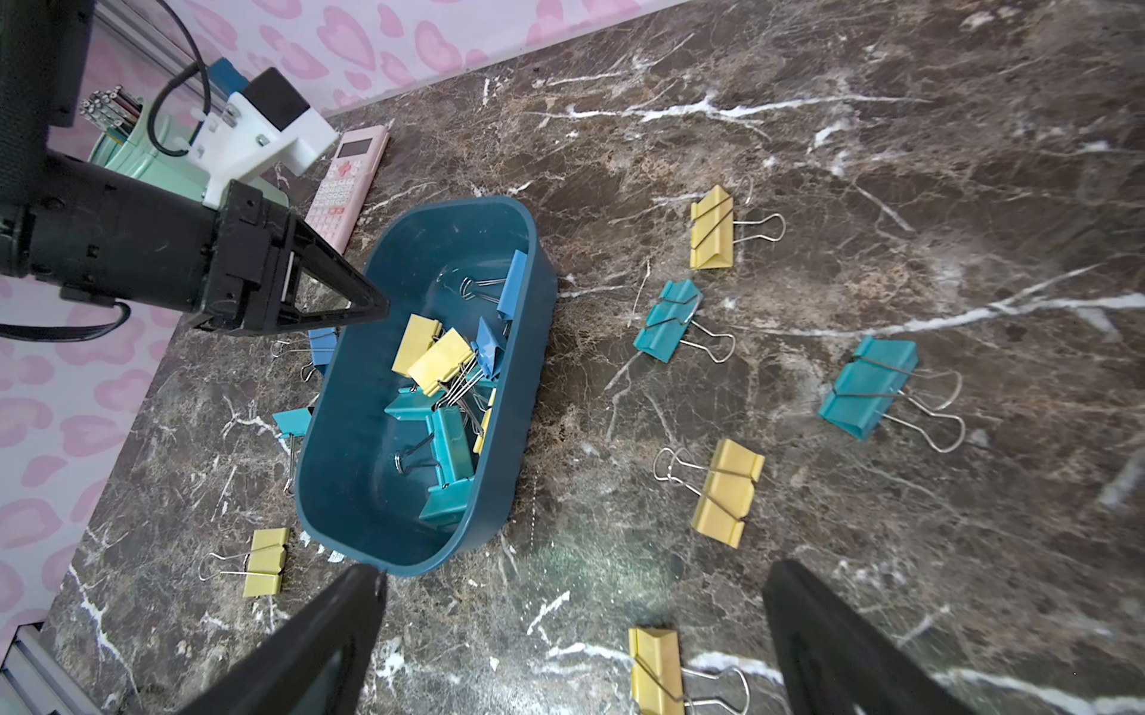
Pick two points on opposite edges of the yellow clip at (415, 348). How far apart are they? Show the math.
True span ≈ 5.1 cm
Edge pixels: (406, 376), (427, 318)
Apparent span = √((427 − 406)² + (376 − 318)²) = 62 px
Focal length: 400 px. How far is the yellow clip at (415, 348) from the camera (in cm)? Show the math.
Depth = focal length × true span / apparent span = 400 × 5.1 / 62 = 32.9 cm
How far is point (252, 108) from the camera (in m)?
0.227
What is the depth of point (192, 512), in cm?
43.9
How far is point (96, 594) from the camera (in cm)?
46.3
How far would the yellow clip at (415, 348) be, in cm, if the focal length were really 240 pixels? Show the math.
Depth = focal length × true span / apparent span = 240 × 5.1 / 62 = 19.7 cm
